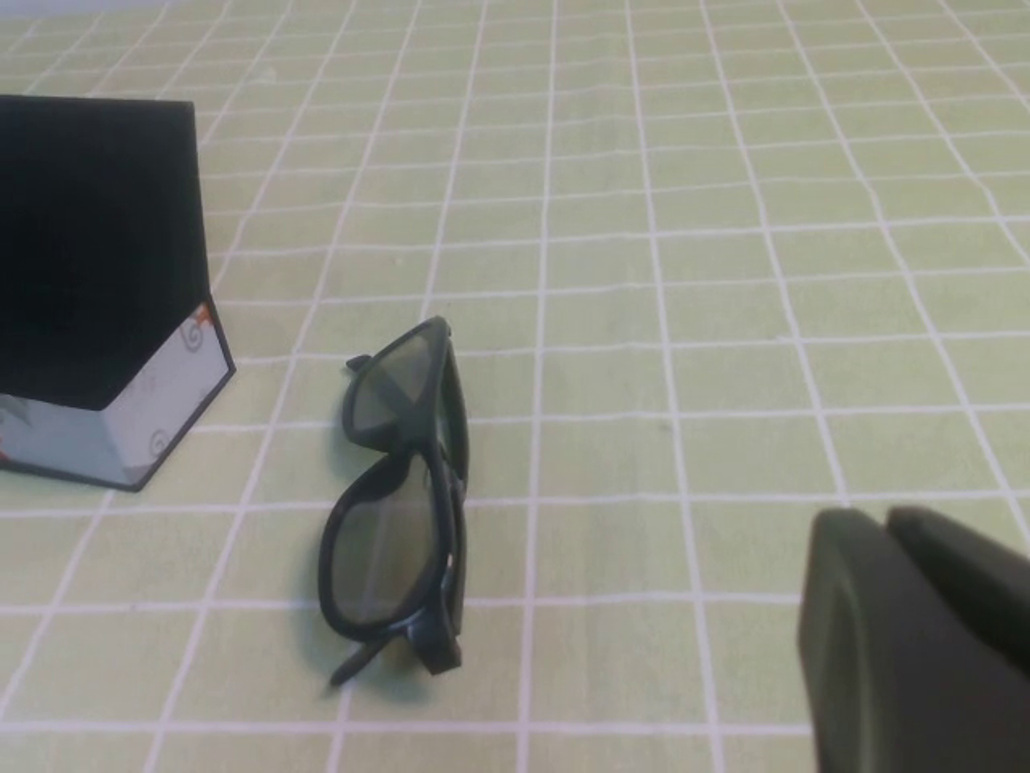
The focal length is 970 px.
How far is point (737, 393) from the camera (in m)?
0.344
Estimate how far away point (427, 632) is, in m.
0.261
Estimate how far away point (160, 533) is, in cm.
32.4
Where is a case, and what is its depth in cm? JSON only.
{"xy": [105, 274], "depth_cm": 36.3}
